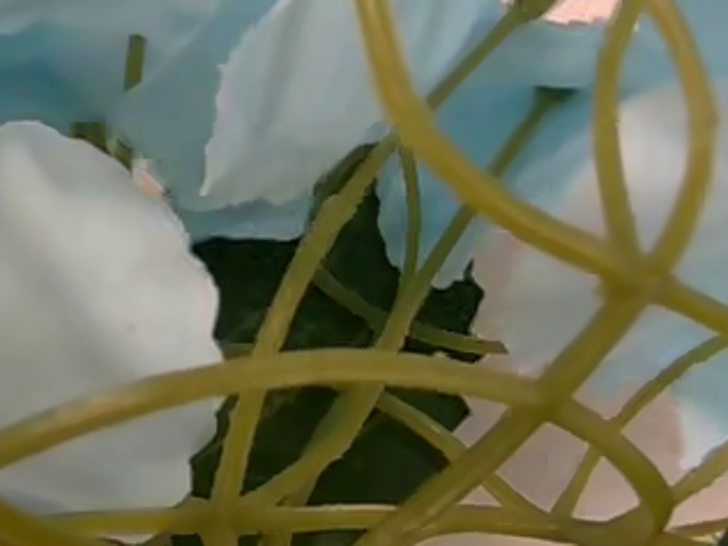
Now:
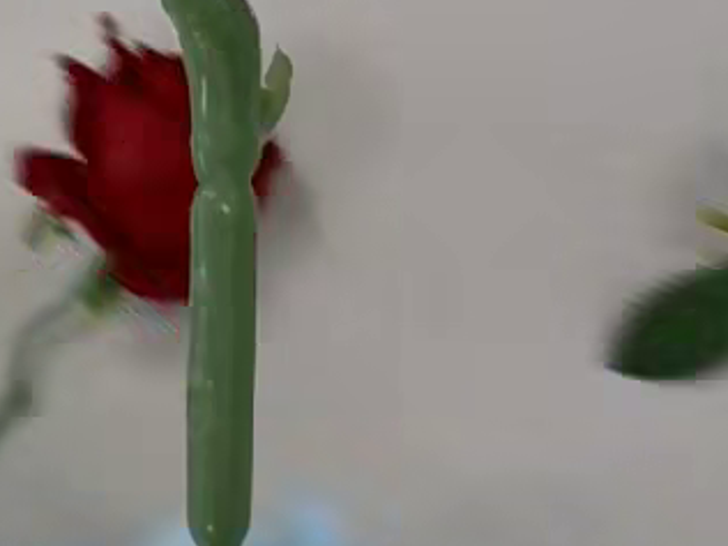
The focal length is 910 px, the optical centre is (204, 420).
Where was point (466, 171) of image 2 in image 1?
out of view
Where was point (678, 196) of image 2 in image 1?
out of view
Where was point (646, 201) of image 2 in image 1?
out of view
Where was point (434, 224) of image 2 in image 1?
out of view
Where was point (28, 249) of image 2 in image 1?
out of view
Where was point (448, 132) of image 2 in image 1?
out of view
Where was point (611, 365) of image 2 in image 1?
out of view
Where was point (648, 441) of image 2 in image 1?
out of view
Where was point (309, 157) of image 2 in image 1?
out of view
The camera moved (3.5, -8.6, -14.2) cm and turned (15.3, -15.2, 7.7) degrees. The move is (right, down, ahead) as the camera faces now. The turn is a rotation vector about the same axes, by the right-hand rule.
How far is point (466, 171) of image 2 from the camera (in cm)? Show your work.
Same point in image 1: out of view, so can't triangulate
Estimated depth ~ 30.0 cm
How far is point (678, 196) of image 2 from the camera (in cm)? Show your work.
Same point in image 1: out of view, so can't triangulate
Estimated depth ~ 26.6 cm
